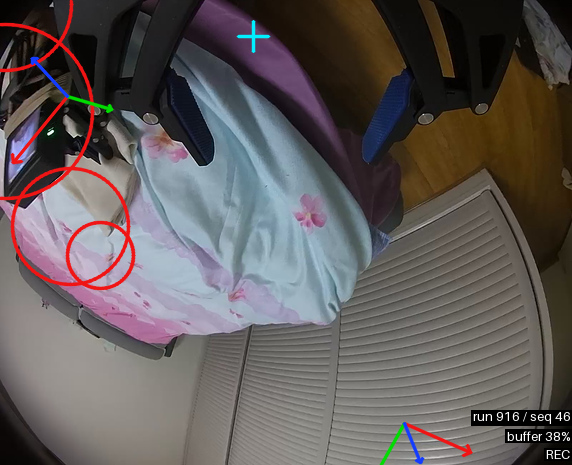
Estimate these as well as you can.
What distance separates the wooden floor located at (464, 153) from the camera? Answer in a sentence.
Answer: In camera coordinates, the wooden floor located at (464, 153) has a depth of 658 mm.
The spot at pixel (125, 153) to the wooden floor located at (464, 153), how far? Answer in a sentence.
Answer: Measured in 3D, the distance from the spot at pixel (125, 153) to the wooden floor located at (464, 153) is 1037 mm.
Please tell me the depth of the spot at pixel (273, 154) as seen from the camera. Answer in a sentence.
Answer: The z-distance from the camera to the spot at pixel (273, 154) is 236 mm.
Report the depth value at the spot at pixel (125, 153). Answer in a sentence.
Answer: From the viewpoint of this photo, the spot at pixel (125, 153) is 187 mm away.
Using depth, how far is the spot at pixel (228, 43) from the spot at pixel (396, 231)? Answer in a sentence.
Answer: The spot at pixel (396, 231) lies at a distance from the spot at pixel (228, 43) of about 1019 mm.
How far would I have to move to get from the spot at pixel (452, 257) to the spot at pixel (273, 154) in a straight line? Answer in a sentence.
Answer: The estimated distance from the spot at pixel (273, 154) to the spot at pixel (452, 257) is 824 mm.
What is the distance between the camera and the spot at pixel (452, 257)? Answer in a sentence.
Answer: The estimated depth of the spot at pixel (452, 257) from the camera is 684 mm.
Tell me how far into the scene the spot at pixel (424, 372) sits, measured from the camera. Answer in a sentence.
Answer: From the lens, the spot at pixel (424, 372) is about 532 mm away.
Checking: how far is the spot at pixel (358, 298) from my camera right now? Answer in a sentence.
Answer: Along the camera's viewing axis, the spot at pixel (358, 298) is 984 mm out.
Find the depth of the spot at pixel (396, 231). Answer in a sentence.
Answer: Measured from the camera, the spot at pixel (396, 231) is 979 mm away.
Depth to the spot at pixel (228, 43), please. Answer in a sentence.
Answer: Seen from the camera, the spot at pixel (228, 43) lies at a depth of 189 mm.
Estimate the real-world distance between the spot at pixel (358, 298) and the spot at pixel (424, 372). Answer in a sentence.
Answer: From the spot at pixel (358, 298) to the spot at pixel (424, 372) it is 501 mm.
